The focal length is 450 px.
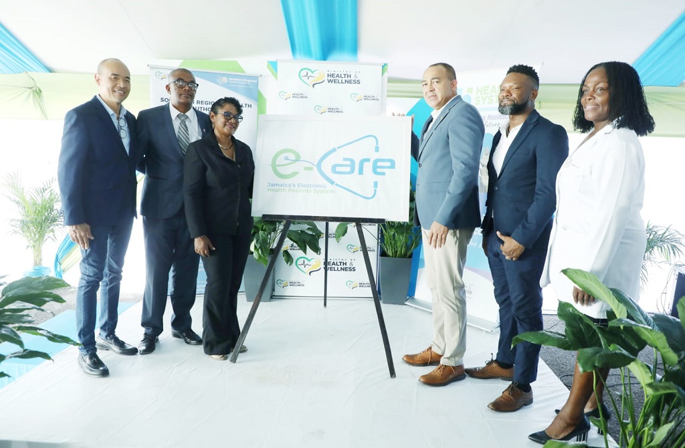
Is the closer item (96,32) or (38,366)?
(38,366)

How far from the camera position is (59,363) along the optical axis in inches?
104

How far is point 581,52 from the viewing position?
3.91 metres

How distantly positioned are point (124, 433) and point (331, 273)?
2459 mm

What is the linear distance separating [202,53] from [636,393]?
435 cm

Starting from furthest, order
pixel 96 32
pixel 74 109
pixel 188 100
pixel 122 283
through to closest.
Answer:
pixel 122 283 > pixel 96 32 > pixel 188 100 > pixel 74 109

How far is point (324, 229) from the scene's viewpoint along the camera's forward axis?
4.14 meters

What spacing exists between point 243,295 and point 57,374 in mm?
1881

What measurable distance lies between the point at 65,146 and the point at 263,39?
2.24 meters

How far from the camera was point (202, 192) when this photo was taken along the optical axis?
261 cm

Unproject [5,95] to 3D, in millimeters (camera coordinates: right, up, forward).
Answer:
(-3343, 1276, 4457)

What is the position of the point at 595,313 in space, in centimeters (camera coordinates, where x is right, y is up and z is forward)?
(101, -36, 179)

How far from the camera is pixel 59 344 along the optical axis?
298 centimetres

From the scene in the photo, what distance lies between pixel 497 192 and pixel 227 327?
178cm

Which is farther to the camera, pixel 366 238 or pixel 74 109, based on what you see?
pixel 366 238

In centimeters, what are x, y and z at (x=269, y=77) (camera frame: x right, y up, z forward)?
(-69, 138, 423)

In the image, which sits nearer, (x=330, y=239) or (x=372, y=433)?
(x=372, y=433)

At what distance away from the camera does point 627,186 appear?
5.51ft

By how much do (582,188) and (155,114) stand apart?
242 cm

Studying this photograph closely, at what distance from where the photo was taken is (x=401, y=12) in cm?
373

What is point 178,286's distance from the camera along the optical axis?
3.00m

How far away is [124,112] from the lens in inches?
106

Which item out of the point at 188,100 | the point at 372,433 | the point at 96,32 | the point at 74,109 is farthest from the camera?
the point at 96,32
